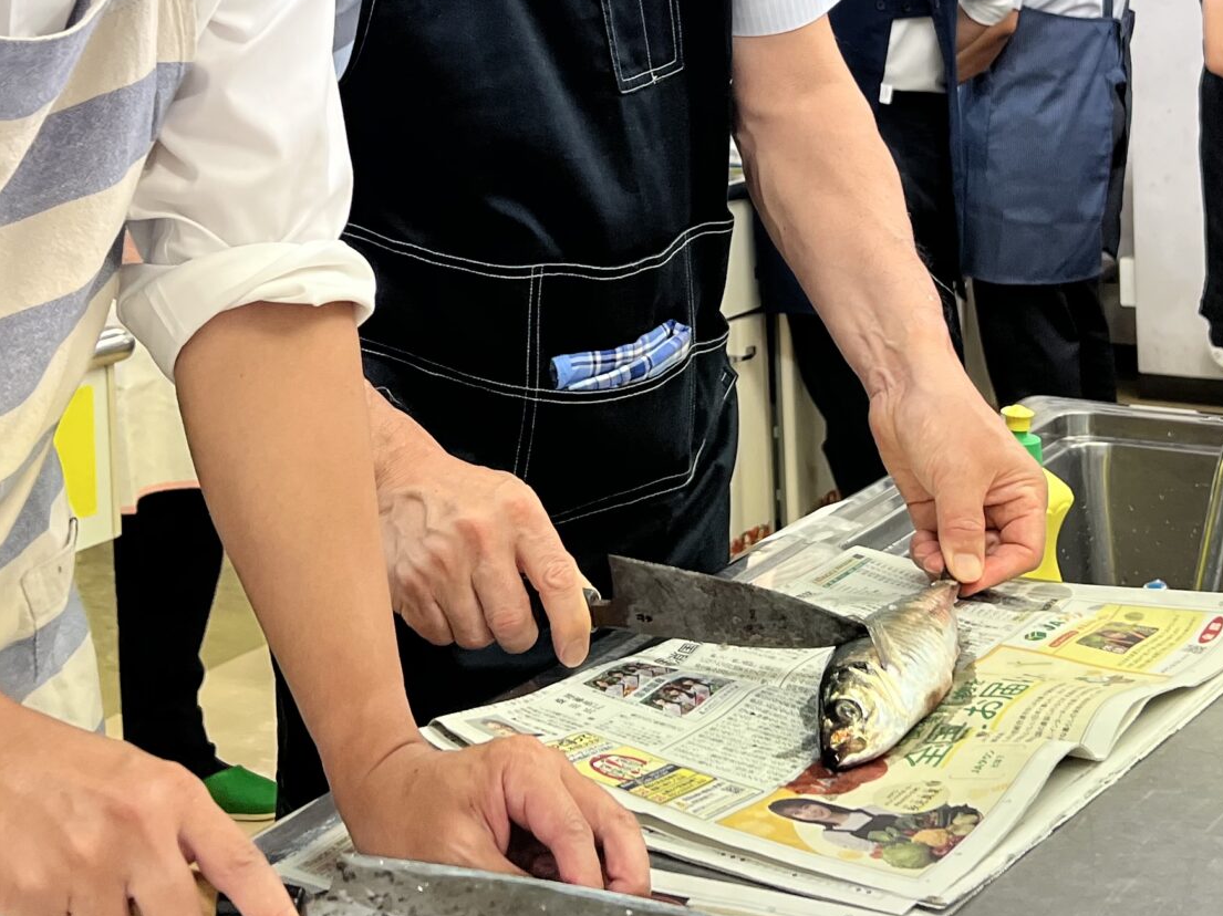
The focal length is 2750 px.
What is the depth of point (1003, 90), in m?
4.786
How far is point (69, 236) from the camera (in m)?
1.366
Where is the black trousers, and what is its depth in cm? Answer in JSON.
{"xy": [938, 256], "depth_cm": 436.7}
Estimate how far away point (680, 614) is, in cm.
175.8
